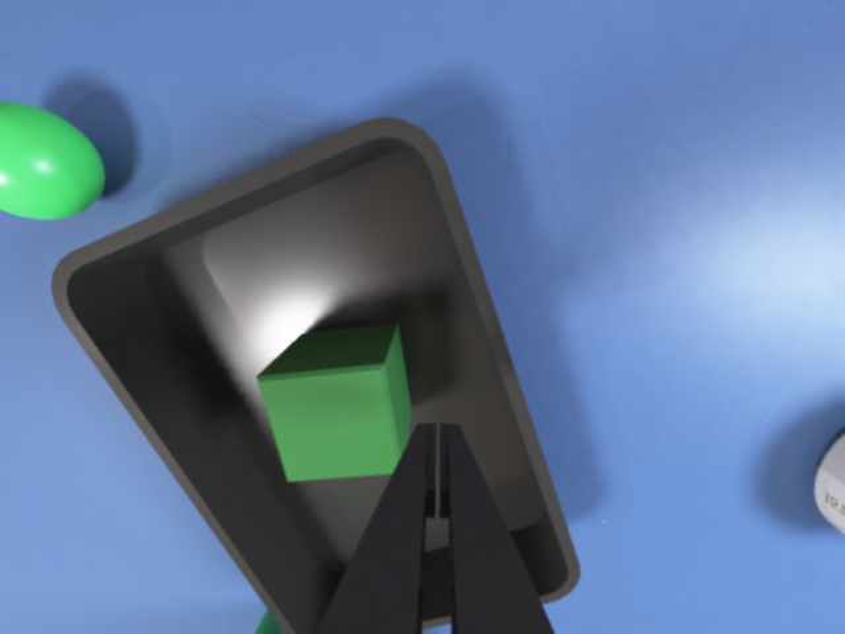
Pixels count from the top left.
For this frame, decide whether the end effector is aligned with the tray @ (279, 288) to within 3.8 centimetres. True or false? -> False
If the gripper were to line up with the block @ (338, 403), would it shift left or right? -> Left
wrist cam says up or down from the tool axis for the ball @ (45, 164)? -> Up
In the image from the wrist camera, what shift lines the gripper up on the point at (835, 145)? Roughly is fine. Write numbers in words. -> Fifteen centimetres right / nine centimetres up
Looking down from my wrist, is the ball @ (45, 164) off to my left? True or false? -> True
For alignment with the point at (83, 386), what lateral step should the arm take? Roughly is fine. Write numbers in words. -> Eighteen centimetres left
How far do I need to slide sideways to line up with the point at (580, 53)? Roughly is fine. Write numbers in words. -> Five centimetres right
